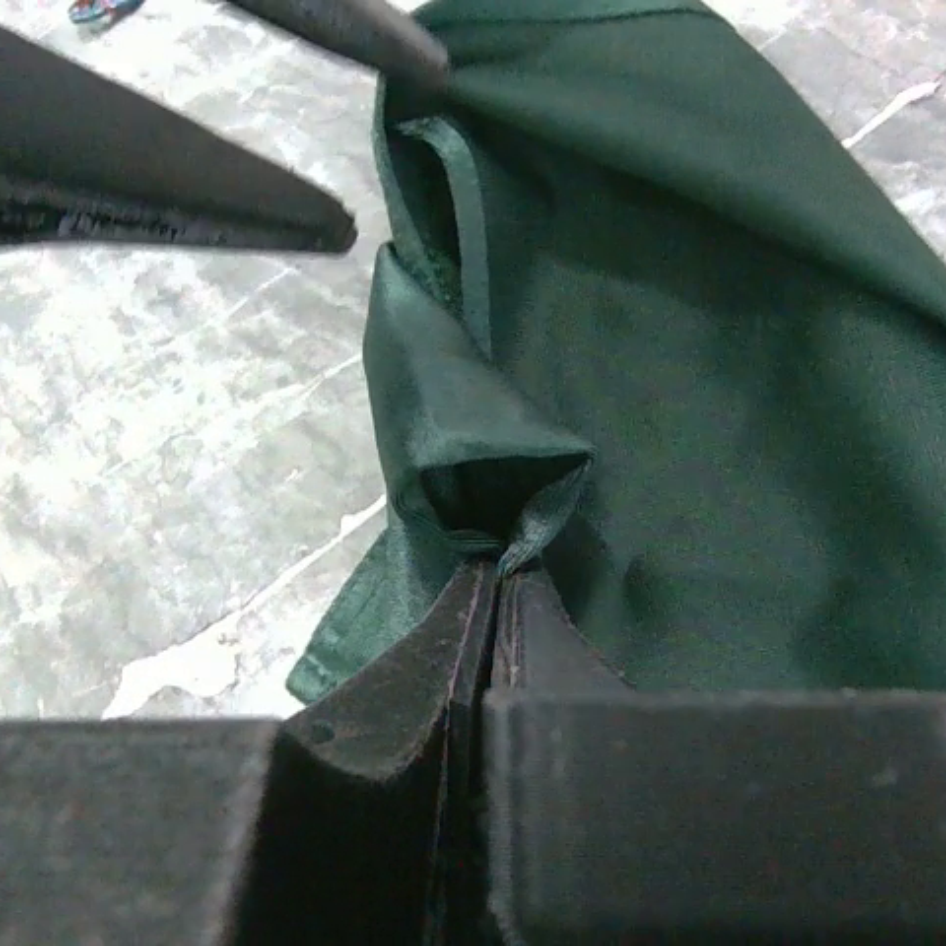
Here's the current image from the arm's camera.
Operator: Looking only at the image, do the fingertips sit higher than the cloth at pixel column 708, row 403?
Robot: No.
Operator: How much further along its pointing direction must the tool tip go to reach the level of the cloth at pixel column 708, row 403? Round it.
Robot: 3 centimetres.
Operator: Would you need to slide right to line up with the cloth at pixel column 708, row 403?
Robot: Yes.
